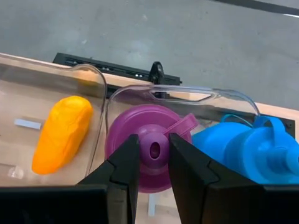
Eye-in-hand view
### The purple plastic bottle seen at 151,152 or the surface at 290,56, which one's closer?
The purple plastic bottle seen at 151,152.

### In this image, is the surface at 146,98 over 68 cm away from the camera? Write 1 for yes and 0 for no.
0

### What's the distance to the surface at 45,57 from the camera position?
Maybe 121 cm.

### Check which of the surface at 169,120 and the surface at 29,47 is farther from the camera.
The surface at 29,47 lies farther out.

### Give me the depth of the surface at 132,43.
It's 130 cm away.

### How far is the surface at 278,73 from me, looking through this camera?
It's about 137 cm away.

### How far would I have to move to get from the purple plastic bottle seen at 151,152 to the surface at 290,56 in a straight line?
Somewhere around 168 cm.

